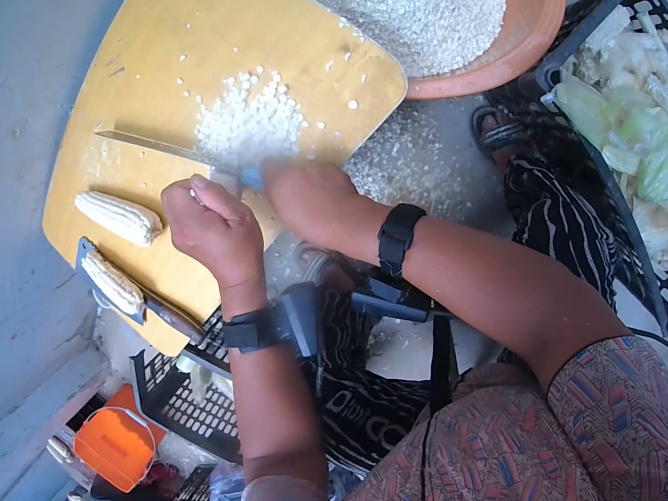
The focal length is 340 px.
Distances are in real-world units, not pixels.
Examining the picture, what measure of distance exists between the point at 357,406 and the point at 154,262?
0.36 metres

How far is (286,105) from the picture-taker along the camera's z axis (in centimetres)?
34.6

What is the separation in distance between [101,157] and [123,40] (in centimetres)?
18.4

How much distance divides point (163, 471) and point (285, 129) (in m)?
1.75

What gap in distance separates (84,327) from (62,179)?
0.76 m

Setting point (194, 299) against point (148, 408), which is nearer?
point (194, 299)

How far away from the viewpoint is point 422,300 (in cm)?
27.7

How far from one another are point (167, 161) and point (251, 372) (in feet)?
0.98

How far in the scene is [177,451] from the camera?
4.063 ft

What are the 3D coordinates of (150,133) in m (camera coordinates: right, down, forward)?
(-0.240, -0.166, 0.388)

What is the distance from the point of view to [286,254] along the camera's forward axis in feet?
2.49

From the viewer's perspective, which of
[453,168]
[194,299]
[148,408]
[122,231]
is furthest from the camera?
[148,408]

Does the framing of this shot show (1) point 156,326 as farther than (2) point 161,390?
No

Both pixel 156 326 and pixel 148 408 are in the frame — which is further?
pixel 148 408

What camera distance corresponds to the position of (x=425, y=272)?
0.803 feet

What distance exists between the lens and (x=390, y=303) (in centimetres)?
27.8

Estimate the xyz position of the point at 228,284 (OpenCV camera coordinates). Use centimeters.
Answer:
(-9.7, 3.1, 30.3)

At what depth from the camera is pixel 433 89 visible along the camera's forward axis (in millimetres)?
407

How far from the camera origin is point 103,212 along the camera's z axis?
39.6 cm

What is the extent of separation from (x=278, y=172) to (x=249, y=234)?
0.230 feet

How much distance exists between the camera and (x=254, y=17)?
31.2 cm

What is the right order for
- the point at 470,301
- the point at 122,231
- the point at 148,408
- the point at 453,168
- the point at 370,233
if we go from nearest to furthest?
the point at 470,301 < the point at 370,233 < the point at 122,231 < the point at 453,168 < the point at 148,408

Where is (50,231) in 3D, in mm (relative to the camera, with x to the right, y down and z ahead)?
(-541, -57, 484)
